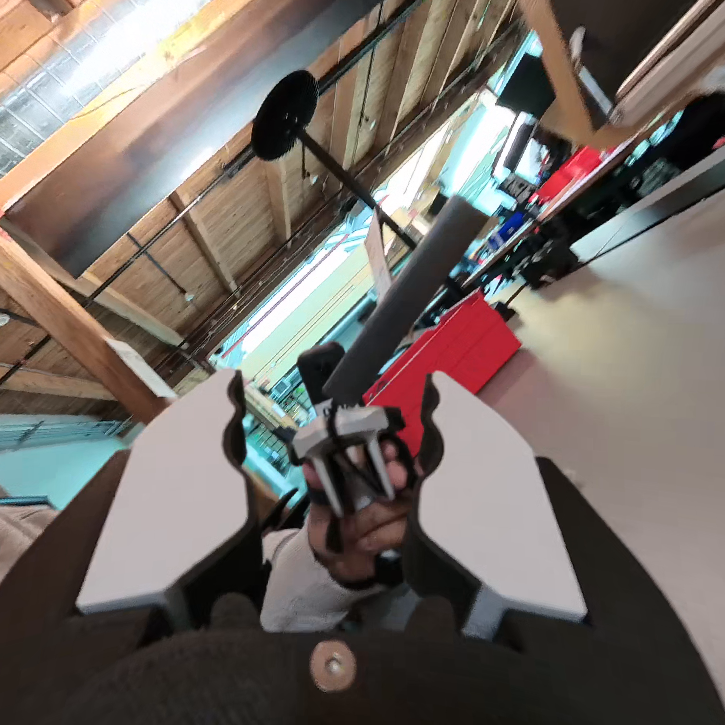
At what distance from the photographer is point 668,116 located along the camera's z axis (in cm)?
158.3

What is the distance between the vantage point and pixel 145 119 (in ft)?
7.664

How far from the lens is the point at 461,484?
83 mm

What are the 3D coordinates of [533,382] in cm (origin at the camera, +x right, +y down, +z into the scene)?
(18.8, 2.6, 45.2)

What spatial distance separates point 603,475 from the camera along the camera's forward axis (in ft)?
0.794

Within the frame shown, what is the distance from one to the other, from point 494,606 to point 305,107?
2.227 metres

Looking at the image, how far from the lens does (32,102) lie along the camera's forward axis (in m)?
1.693

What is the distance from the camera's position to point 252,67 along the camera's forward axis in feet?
8.164

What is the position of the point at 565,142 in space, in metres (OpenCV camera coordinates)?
(1.386, -1.496, 2.976)

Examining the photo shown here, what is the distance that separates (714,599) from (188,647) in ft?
0.605

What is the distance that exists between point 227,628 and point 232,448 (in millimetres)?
45

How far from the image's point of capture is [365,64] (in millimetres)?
5090

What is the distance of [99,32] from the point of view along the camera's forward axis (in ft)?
5.783

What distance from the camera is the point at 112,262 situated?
394.5 cm

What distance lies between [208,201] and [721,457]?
509.6 cm

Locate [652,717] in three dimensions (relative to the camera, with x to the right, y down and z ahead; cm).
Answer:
(3.7, 4.5, 4.9)

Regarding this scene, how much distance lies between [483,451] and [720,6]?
39.1 cm

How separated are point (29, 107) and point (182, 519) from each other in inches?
94.95
